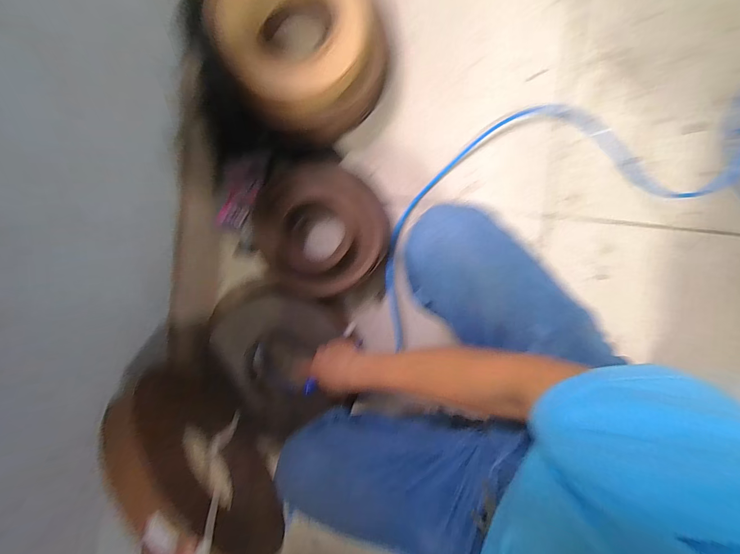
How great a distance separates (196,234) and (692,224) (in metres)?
1.05

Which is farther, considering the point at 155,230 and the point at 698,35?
the point at 698,35

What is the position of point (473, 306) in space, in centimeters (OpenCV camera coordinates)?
(12.3, 3.6, 40.2)

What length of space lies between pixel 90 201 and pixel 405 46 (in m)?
0.67

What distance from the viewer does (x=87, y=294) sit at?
345 millimetres

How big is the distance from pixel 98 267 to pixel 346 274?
431mm

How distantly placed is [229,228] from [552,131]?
726 millimetres

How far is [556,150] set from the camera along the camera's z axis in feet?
2.41

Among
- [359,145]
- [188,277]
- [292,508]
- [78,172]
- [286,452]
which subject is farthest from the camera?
[359,145]

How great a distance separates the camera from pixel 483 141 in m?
0.75

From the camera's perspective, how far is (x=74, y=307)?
1.048ft

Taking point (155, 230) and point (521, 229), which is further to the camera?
point (521, 229)

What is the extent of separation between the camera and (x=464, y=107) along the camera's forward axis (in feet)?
2.47

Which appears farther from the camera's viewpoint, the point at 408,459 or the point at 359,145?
the point at 359,145

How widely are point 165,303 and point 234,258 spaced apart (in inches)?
7.55

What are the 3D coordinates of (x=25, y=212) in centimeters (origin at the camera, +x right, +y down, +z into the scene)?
(-23.1, -4.4, 22.6)

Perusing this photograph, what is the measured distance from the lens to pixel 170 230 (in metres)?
0.57

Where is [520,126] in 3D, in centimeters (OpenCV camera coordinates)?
(32.9, -32.9, 73.6)

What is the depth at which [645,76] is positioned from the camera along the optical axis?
718 millimetres

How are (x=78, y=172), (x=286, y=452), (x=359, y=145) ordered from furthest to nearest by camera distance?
(x=359, y=145) > (x=286, y=452) > (x=78, y=172)

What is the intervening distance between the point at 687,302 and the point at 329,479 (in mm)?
885

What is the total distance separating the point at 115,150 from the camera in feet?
1.34

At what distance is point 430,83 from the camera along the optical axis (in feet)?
2.44
